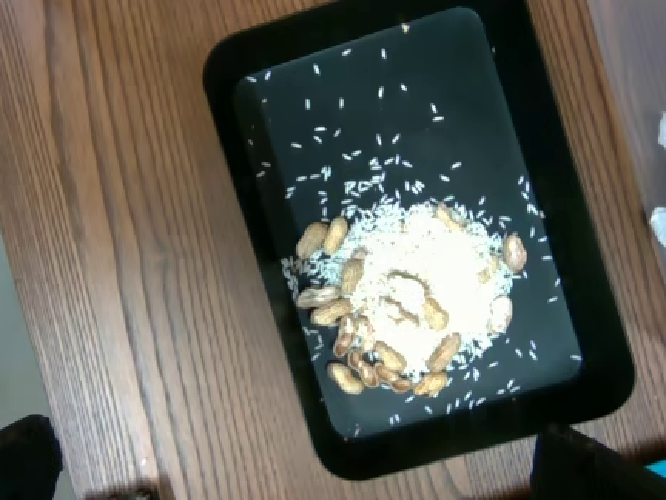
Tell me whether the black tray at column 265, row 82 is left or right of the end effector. Left
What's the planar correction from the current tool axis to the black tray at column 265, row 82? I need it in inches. Left: 0.8 inches, up: 1.4 inches
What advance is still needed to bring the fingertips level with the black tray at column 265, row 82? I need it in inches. Roughly 10.8 inches
